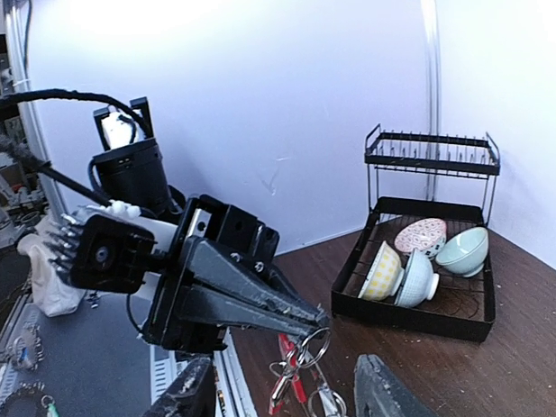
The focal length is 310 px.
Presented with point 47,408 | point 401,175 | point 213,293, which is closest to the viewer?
point 213,293

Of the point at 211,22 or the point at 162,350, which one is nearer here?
the point at 162,350

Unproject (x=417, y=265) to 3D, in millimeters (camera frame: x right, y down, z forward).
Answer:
(229, 93, 462)

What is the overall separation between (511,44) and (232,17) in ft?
2.087

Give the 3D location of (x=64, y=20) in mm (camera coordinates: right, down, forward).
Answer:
(-446, -391, 445)

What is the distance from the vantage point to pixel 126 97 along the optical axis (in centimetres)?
56.1

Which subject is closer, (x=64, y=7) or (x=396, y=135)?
(x=64, y=7)

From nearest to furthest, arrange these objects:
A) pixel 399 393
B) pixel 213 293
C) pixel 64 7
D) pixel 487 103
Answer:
pixel 399 393 → pixel 213 293 → pixel 64 7 → pixel 487 103

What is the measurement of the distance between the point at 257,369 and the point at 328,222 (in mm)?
474

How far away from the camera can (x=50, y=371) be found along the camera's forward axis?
1.413ft

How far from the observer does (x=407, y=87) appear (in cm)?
75.2

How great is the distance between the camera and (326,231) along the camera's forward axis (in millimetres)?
838

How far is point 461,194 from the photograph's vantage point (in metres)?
0.781

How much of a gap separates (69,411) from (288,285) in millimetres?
503

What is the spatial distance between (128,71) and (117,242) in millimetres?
566

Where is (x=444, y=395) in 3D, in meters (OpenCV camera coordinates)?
(0.242, 0.273, 0.342)

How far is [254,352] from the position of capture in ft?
1.573

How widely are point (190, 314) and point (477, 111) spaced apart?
2.665 ft

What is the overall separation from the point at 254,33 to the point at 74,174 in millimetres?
506

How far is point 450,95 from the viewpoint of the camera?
2.381 feet

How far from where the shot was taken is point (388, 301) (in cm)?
50.0

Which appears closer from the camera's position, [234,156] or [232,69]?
[232,69]

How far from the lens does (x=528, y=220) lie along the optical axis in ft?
1.863
